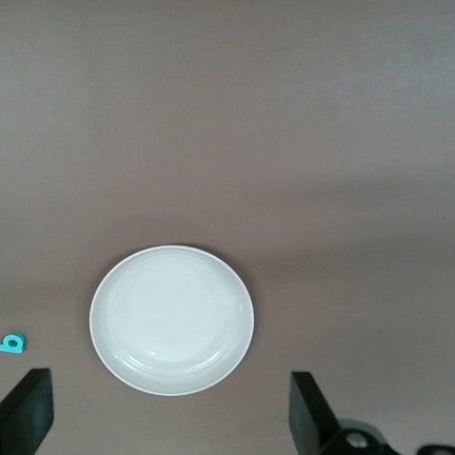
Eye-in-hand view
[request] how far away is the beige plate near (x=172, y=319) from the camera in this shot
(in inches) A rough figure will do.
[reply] 20 in
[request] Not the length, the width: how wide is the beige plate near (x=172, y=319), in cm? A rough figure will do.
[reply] 20 cm
